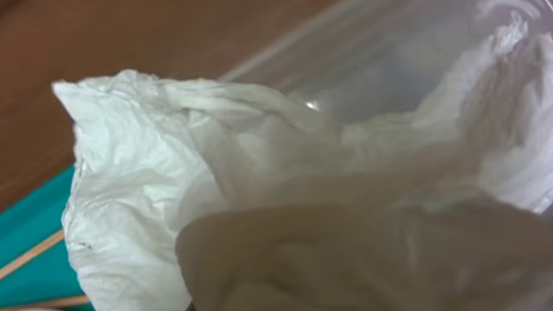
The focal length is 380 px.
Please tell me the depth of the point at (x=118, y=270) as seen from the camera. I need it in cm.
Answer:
It's 17.2 cm away.
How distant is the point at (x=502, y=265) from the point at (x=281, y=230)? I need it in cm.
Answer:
Straight line: 13.3 cm.
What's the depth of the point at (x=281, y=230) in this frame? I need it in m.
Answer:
The depth is 0.191 m.
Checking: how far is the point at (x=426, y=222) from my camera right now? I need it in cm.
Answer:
Depth: 22.1 cm.
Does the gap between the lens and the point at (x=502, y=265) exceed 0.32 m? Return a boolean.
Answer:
False
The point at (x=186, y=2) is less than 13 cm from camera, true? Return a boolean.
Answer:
False
